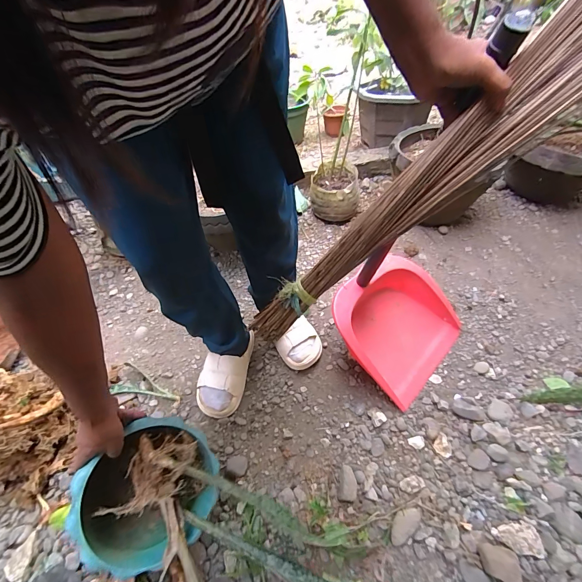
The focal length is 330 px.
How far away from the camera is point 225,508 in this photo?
0.613 m

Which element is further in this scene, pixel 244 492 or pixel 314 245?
pixel 314 245

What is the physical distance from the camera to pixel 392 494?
0.624 metres

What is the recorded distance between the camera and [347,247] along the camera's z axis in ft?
1.451

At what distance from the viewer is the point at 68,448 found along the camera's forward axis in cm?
68.7

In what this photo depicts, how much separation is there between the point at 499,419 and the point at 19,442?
0.939 meters

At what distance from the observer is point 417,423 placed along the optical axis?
27.57 inches

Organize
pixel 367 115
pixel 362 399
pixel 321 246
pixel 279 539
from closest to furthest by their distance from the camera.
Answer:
pixel 279 539 → pixel 362 399 → pixel 321 246 → pixel 367 115

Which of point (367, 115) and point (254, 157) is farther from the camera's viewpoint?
point (367, 115)

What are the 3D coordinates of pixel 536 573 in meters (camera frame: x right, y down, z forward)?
(0.396, 0.457, 0.534)

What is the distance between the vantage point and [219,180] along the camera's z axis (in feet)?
1.843

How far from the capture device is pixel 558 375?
74.9 centimetres

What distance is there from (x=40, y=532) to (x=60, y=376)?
0.482 metres

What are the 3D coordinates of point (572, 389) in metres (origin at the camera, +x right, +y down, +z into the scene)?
(0.613, 0.214, 0.719)

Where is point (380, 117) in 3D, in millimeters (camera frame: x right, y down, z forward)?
(343, -662, 1265)

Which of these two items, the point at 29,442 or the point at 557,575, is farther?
the point at 29,442

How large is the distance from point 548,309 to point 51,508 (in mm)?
1212

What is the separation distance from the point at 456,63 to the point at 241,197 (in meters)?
0.356

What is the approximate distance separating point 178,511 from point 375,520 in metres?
0.347

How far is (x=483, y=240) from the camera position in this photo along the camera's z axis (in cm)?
104.2

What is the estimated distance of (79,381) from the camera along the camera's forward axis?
1.224 ft

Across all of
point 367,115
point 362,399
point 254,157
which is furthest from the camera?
point 367,115

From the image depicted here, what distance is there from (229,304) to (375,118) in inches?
39.80
